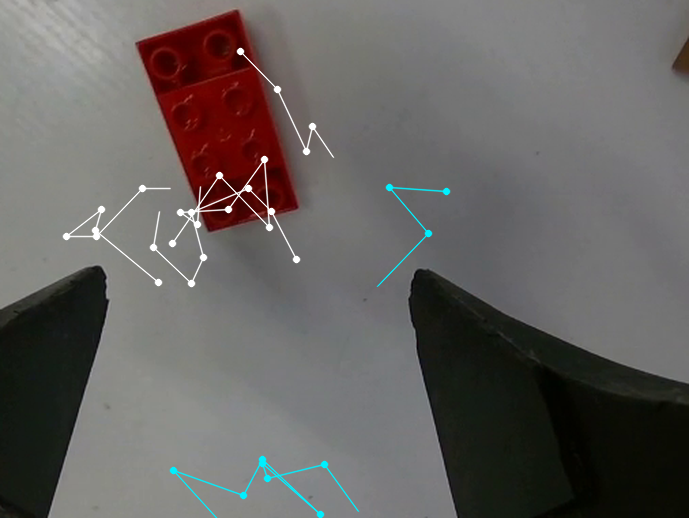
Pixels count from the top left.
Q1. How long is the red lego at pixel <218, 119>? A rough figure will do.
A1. 6 cm

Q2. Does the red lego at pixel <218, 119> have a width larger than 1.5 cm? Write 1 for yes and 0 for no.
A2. 1

